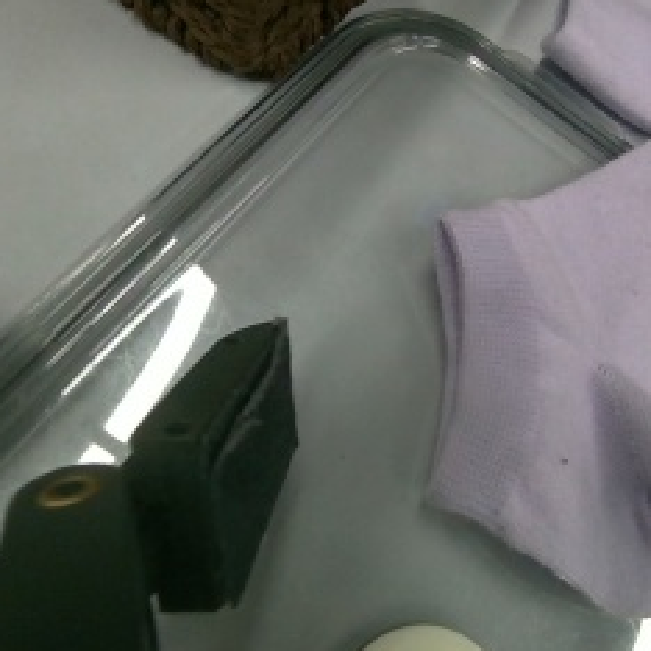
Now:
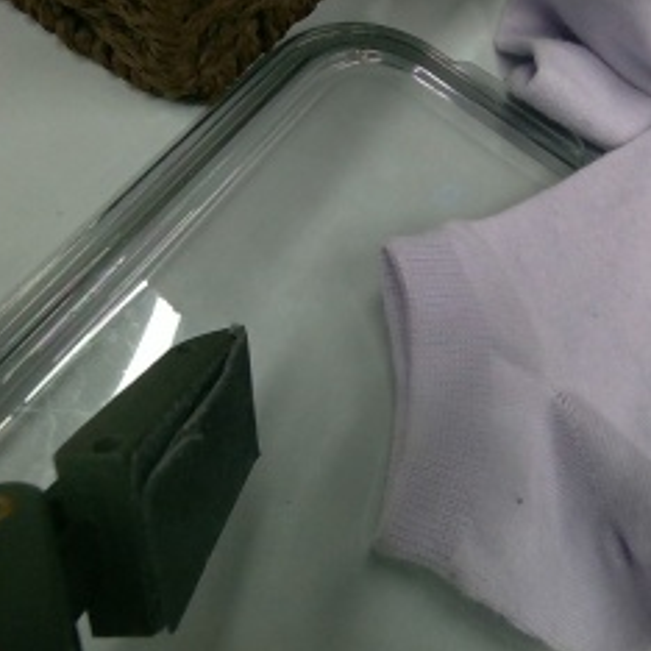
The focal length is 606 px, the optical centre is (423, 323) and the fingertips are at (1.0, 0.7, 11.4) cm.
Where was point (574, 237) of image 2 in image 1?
[616, 219]
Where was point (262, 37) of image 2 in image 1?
[324, 19]
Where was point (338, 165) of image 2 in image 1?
[391, 144]
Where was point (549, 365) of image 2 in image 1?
[591, 338]
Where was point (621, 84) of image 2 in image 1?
out of view
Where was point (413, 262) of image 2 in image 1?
[467, 235]
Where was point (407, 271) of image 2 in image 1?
[462, 242]
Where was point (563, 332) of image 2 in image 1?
[605, 308]
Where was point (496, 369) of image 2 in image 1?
[542, 339]
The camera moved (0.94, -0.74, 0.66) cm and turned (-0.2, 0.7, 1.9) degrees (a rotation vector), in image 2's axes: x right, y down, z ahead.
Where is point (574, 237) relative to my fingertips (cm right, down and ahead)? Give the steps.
Match in image 1: (616, 219)
Lens distortion: small
Without the rotation = (616, 219) rotated by (0.2, -0.7, -1.9) degrees = (604, 211)
Disparity in x = 604 - 574 = 30 px
Pixels from centre = 604 - 423 = 181 px
Depth = (focal length × move right - pixels from centre × move ahead) / disparity = (606 × 0.94 - 181 × 0.66) / 30 = (569.64 - 119.46) / 30 = 450.18 / 30 = 15.0 cm
Right of the camera = (x - centre x) × depth / focal length = (574 - 423) × 15.0 / 606 = 3.7 cm
Down from the camera = (y - centre y) × depth / focal length = (237 - 323) × 15.0 / 606 = -2.1 cm
From the fingertips = (right, down, depth) - fingertips = (3.7, -2.1, 15.0) - (1.0, 0.7, 11.4) = (2.7, -2.8, 3.6) cm
Between the fingers? no
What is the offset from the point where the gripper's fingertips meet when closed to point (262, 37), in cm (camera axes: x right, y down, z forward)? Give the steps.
Match in image 1: (324, 19)
Lens distortion: small
Without the rotation = (324, 19) rotated by (0.2, -0.7, -1.9) degrees = (306, 19)
Disparity in x = 306 - 262 = 44 px
Pixels from centre = 306 - 423 = -117 px
Depth = (focal length × move right - pixels from centre × move ahead) / disparity = (606 × 0.94 - (-117) × 0.66) / 44 = (569.64 - (-77.22)) / 44 = 646.86 / 44 = 14.7 cm
Right of the camera = (x - centre x) × depth / focal length = (262 - 423) × 14.7 / 606 = -3.9 cm
Down from the camera = (y - centre y) × depth / focal length = (37 - 323) × 14.7 / 606 = -6.9 cm
From the fingertips = (right, down, depth) - fingertips = (-3.9, -6.9, 14.7) - (1.0, 0.7, 11.4) = (-4.9, -7.6, 3.3) cm
Between the fingers? no
